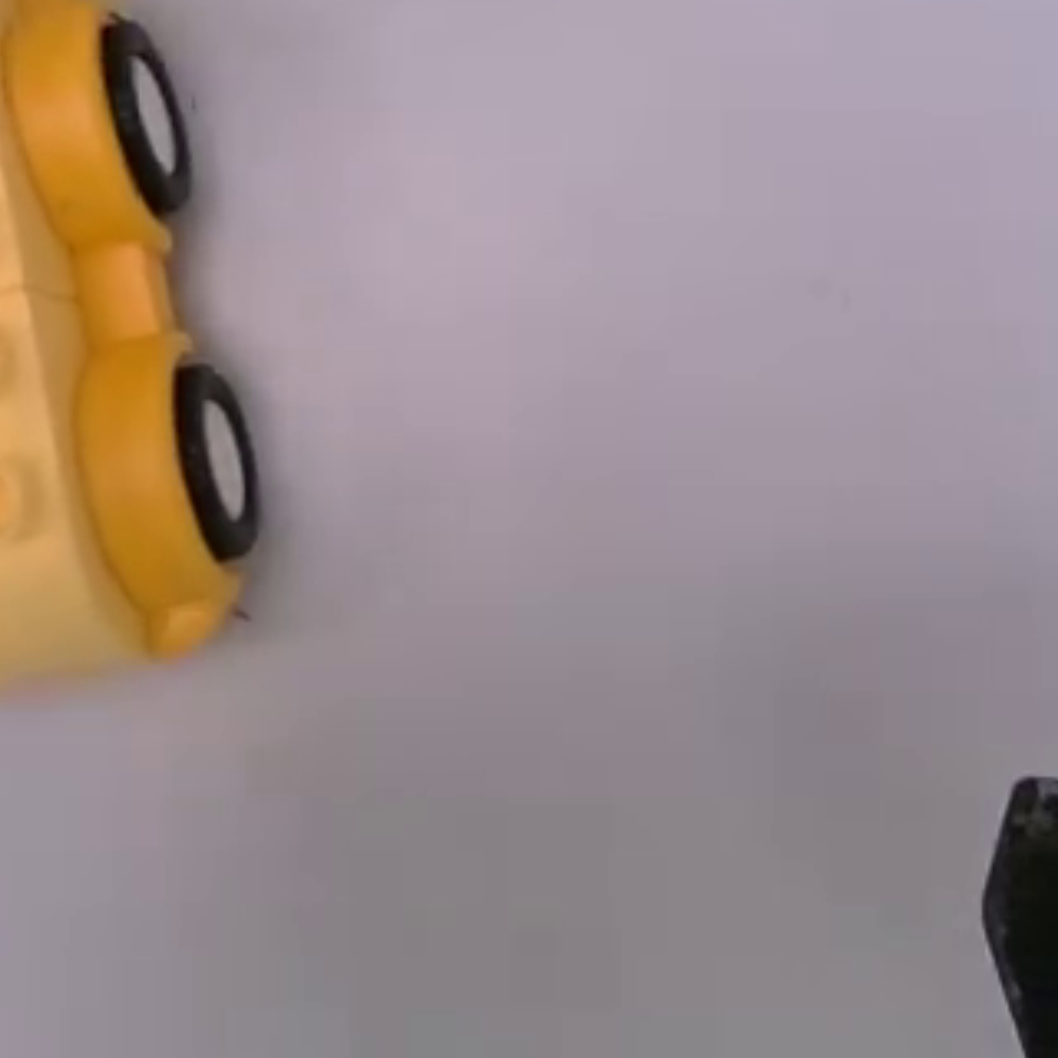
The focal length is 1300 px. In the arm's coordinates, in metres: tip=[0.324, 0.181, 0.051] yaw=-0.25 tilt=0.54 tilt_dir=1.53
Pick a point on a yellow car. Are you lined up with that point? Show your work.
Yellow car: pixel (14, 497)
Going straight down, the gripper lands at: (441, 680)
Error right in the picture ≈ -0.045 m
Error up in the picture ≈ 0.027 m
Picture right, in the arm's axes = (cos(yaw), sin(yaw)) = (cos(-0.25), sin(-0.25)) = (0.969, -0.247)
Picture up, in the arm's axes = (-sin(yaw), cos(yaw)) = (0.247, 0.969)
Move = error right * picture right + error up * picture up = -0.045 * (0.969, -0.247) + 0.027 * (0.247, 0.969) = (-0.037, 0.037) m
New position = tip + move = (0.324, 0.181) + (-0.037, 0.037) = (0.287, 0.218) m
Distance to move = sqrt((-0.037)^2 + 0.037^2) = 0.052 m
Lined up (within 0.02 m)? 0.052 >= 0.02, so no
